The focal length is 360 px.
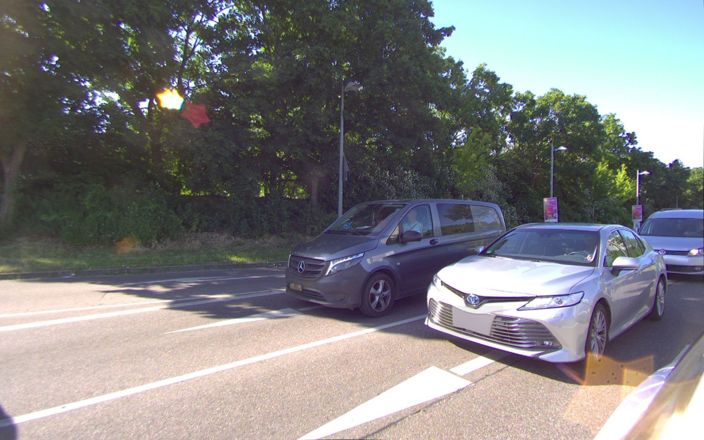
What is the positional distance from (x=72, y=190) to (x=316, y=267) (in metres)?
12.2

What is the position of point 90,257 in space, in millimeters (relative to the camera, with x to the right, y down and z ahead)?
(-7366, 1164, 10456)

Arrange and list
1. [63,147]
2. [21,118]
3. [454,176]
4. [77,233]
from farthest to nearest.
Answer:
[454,176], [63,147], [77,233], [21,118]

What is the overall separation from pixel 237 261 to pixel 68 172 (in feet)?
32.0

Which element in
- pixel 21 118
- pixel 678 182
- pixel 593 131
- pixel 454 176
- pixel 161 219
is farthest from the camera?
pixel 678 182

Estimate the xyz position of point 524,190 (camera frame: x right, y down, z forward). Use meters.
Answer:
(16.34, -2.22, 33.59)

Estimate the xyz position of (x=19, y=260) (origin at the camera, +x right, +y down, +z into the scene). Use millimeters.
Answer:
(-8515, 1112, 9473)

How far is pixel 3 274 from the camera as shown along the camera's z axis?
334 inches

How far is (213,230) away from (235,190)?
6.70ft

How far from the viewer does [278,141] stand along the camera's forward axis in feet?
45.4

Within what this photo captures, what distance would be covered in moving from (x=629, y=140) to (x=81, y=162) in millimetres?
56665

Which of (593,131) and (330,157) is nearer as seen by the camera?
(330,157)

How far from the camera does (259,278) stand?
8878 millimetres

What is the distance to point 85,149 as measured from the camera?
14.3 meters

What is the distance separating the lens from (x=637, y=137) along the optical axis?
4823 cm

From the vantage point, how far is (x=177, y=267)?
10.0 m

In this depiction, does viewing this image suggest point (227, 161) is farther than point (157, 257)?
Yes

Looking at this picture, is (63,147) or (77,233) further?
(63,147)

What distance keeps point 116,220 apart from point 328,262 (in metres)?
9.91

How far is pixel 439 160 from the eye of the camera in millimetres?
25477

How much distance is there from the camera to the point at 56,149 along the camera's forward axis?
13.9m

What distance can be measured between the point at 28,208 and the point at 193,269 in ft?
21.5

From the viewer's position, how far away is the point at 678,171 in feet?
154
